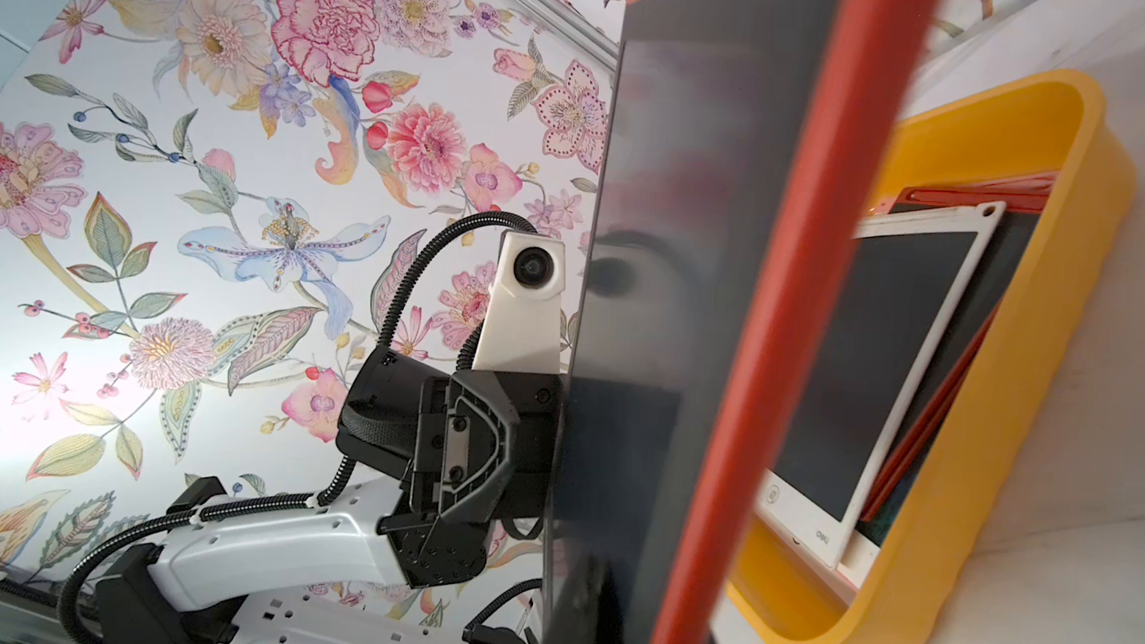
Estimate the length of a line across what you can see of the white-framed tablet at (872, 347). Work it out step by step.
Real span ≈ 25.6 cm
Edges: (789, 539), (934, 208)
Span in pixels = √((934 - 789)² + (539 - 208)²) = 361 px
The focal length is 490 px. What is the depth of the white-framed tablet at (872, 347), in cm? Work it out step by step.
Depth = focal length · real span / span in pixels = 490 · 25.6 / 361 = 34.7 cm
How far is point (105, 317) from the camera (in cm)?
65.1
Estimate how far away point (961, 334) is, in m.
0.31
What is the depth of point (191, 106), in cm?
68.3
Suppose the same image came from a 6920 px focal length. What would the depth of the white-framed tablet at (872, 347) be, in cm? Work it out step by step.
Depth = focal length · real span / span in pixels = 6920 · 25.6 / 361 = 490.7 cm
